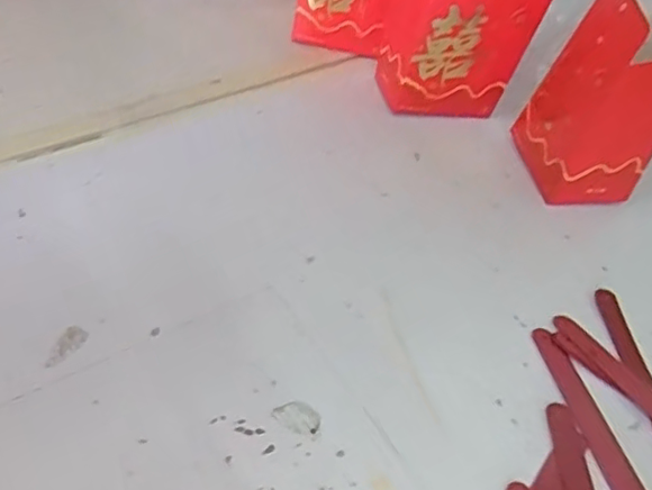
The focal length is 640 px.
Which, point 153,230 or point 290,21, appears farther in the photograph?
point 290,21

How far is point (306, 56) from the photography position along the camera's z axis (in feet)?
1.950

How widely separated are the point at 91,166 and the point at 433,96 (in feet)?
0.892

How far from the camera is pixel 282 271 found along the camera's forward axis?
402 millimetres

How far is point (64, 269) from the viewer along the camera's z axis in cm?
37.2

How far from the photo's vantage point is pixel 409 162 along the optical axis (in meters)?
0.507

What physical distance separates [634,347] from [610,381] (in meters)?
0.035

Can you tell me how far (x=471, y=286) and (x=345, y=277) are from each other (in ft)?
0.261

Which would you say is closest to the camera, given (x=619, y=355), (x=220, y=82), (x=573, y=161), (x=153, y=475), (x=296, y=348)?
(x=153, y=475)

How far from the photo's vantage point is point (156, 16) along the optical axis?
631 millimetres

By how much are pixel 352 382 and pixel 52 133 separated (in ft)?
0.964

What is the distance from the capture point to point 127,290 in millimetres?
369

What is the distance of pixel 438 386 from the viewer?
0.365 meters

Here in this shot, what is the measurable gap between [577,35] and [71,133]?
1.191ft

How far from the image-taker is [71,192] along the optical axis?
418 mm

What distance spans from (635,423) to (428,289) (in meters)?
0.131

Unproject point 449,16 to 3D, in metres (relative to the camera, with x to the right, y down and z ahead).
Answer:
(0.085, -0.163, 0.496)

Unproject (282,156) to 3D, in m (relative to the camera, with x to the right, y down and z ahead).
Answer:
(-0.034, -0.064, 0.479)

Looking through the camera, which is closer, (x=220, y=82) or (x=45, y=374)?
(x=45, y=374)

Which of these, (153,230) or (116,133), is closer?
(153,230)

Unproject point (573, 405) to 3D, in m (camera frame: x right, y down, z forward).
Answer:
(0.133, 0.089, 0.368)

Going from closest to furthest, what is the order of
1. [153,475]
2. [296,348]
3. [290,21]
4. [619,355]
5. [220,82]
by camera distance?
[153,475]
[296,348]
[619,355]
[220,82]
[290,21]

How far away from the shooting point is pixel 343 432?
0.330 meters
